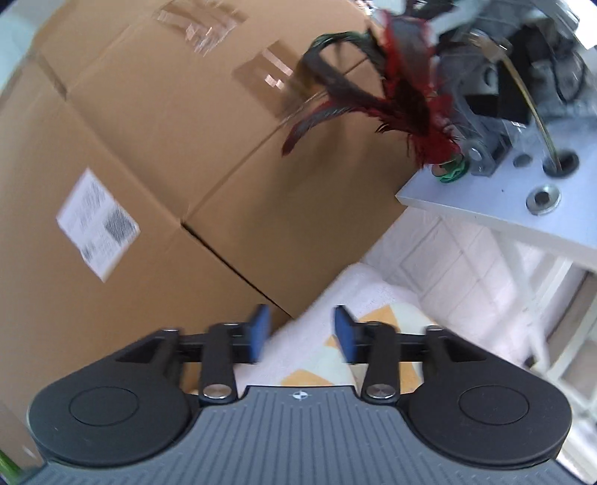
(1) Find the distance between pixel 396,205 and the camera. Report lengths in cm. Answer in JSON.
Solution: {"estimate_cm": 30.5}
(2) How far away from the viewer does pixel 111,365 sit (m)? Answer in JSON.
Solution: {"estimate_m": 0.056}
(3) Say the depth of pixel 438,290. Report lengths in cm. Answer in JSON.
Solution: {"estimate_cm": 35.6}
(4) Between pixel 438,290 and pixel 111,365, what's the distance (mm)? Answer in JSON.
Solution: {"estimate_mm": 390}
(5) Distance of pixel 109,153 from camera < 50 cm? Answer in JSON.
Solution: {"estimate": true}
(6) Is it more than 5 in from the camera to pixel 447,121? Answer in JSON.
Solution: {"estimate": true}
